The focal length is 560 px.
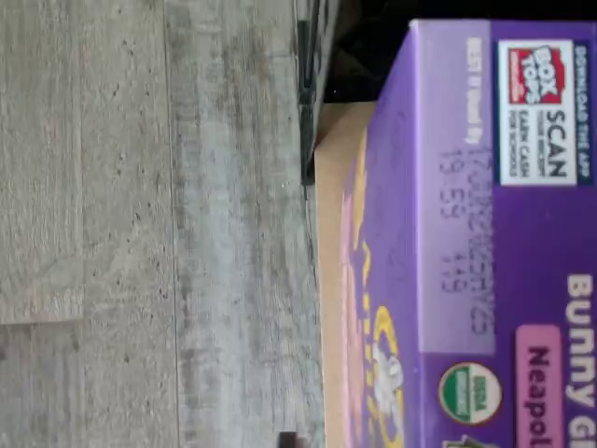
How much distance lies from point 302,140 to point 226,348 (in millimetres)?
142

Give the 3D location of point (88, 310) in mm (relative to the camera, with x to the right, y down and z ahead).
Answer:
(-138, 48, 358)

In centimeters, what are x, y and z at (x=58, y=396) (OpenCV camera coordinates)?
(-15.4, 10.1, 35.2)

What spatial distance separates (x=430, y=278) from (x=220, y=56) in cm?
31.7

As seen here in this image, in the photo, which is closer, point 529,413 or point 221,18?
point 529,413

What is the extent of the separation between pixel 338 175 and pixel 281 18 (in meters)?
0.145

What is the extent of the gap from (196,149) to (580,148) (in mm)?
302

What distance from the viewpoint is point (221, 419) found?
1.168ft

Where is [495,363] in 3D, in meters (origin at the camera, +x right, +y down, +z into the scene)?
(0.031, 0.021, 0.092)

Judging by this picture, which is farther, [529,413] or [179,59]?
[179,59]

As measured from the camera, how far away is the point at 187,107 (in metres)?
0.372

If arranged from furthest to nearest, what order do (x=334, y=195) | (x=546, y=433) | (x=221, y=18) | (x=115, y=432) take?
(x=221, y=18) > (x=115, y=432) > (x=334, y=195) > (x=546, y=433)

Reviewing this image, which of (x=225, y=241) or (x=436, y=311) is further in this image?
(x=225, y=241)

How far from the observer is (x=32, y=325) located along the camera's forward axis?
1.165ft

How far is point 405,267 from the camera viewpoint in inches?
4.09

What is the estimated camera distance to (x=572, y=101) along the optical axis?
0.095 metres

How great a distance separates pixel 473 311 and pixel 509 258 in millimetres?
11

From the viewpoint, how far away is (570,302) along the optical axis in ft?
0.304

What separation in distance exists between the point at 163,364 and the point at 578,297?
0.305 meters

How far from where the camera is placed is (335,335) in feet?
0.950

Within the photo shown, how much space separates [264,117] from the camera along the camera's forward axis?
374 millimetres

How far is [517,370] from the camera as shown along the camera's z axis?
9.2 cm

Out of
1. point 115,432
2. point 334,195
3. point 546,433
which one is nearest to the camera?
point 546,433
